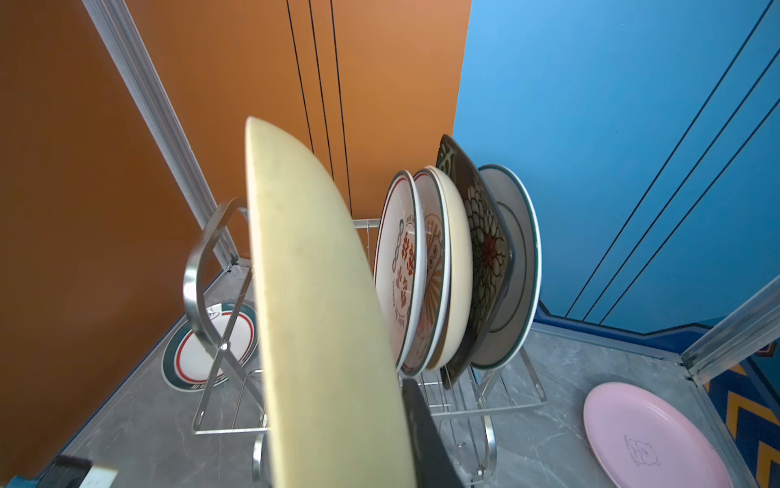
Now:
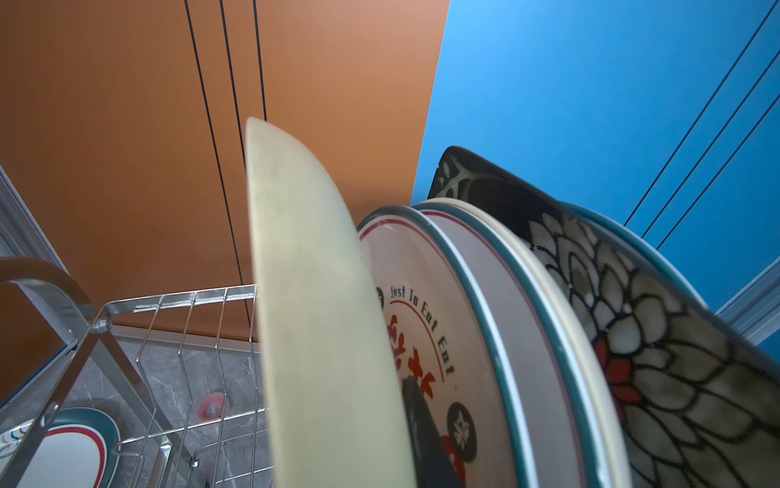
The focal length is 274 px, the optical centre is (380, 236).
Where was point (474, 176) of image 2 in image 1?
[455, 152]
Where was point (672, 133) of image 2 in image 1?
[694, 99]
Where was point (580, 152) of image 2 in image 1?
[596, 122]
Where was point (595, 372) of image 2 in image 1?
[458, 231]
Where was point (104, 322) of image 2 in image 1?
hidden
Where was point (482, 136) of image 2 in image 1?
[504, 115]
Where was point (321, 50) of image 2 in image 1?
[379, 64]
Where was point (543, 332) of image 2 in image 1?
[442, 217]
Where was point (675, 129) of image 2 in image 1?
[696, 94]
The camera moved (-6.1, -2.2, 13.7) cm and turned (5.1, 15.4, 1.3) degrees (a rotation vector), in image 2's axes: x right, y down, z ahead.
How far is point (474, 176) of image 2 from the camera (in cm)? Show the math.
Match in image 1: (455, 152)
Lens distortion: small
Corrected for the turn = (455, 152) rotated by (-5.1, -15.4, -1.3) degrees = (377, 180)
Shift in x = 377 − 474 = -97 px
Pixels from centre = 377 − 380 = -3 px
Depth = (focal length × move right − pixels from centre × move ahead) ÷ shift = (274 × (-6.1) − (-3) × 13.7) ÷ (-97) = (-1671.4 − (-41.1)) ÷ (-97) = -1630.3 ÷ (-97) = 16.8 cm
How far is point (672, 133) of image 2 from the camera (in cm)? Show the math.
Match in image 1: (694, 99)
Lens distortion: small, but non-square pixels can throw off triangulation
Depth ≈ 33.9 cm
